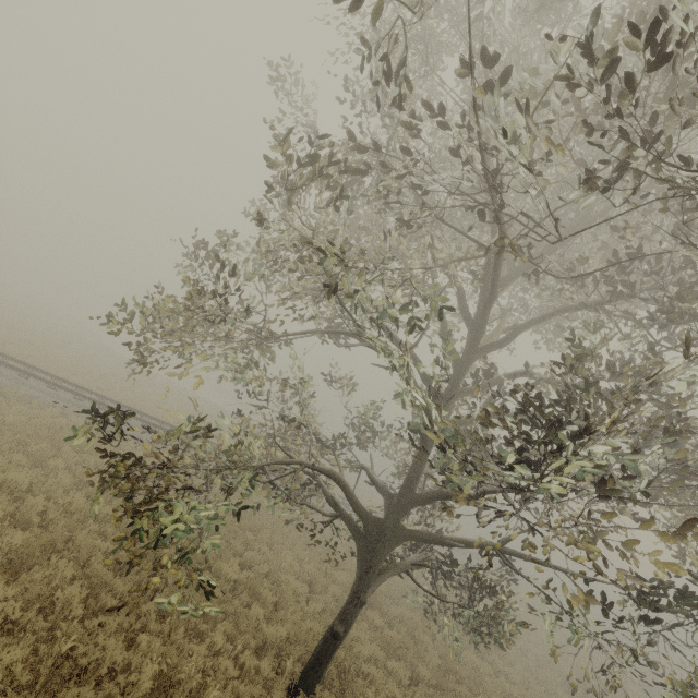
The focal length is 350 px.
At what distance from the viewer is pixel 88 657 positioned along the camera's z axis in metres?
5.20

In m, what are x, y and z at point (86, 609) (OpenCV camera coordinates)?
(-4.82, 4.78, 6.41)

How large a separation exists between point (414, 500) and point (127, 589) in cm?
626

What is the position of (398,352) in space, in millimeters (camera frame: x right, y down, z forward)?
(776, 60, 5457)

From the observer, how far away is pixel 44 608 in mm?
6148

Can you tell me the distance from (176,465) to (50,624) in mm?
3023

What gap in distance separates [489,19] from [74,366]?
93.0ft

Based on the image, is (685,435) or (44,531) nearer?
(685,435)

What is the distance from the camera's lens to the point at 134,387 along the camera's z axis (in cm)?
2694

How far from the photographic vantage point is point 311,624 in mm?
9016

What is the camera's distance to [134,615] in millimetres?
6785

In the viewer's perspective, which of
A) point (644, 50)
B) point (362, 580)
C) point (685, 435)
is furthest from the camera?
point (362, 580)

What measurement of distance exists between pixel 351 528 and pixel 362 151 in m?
7.86

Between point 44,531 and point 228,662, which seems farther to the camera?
point 44,531

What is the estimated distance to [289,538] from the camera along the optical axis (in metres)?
15.1

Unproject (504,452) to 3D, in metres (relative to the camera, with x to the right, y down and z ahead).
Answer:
(1.82, 1.21, 4.09)

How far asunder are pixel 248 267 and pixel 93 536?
766 centimetres

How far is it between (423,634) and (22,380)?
1883cm

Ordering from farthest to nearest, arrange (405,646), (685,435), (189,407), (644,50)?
(189,407)
(405,646)
(685,435)
(644,50)

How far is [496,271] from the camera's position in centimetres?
696

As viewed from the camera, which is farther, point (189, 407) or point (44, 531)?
point (189, 407)

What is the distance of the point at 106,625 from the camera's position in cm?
594

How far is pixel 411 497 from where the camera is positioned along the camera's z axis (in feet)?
26.4
